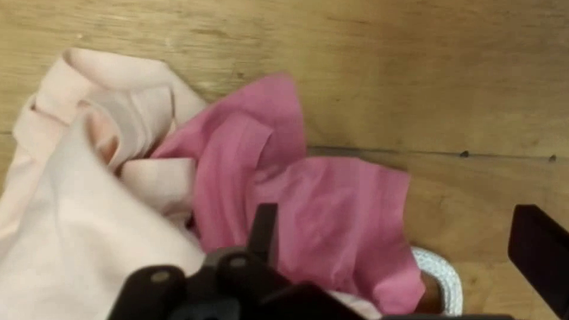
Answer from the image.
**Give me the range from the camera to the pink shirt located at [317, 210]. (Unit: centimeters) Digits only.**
25.5

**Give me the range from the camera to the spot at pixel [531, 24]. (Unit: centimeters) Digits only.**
27.4

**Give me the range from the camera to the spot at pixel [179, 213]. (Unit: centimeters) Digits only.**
23.7

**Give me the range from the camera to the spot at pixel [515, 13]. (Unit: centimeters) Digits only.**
27.2

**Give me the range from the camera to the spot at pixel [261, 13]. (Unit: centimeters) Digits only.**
25.1

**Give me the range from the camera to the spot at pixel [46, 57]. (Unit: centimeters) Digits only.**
24.0

